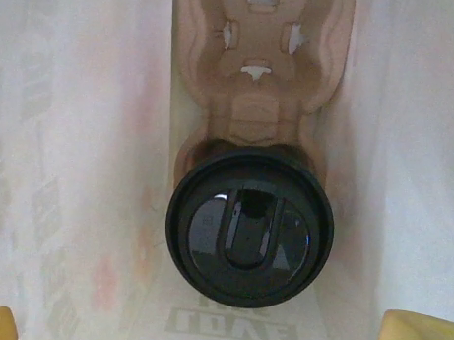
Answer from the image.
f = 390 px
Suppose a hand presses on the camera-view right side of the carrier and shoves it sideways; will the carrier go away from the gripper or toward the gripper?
Toward the gripper.
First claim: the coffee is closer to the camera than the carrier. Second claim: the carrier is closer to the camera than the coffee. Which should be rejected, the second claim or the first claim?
The second claim.
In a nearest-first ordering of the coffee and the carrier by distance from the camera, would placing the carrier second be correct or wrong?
Correct.
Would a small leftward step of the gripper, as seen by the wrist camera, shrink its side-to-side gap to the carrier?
No.
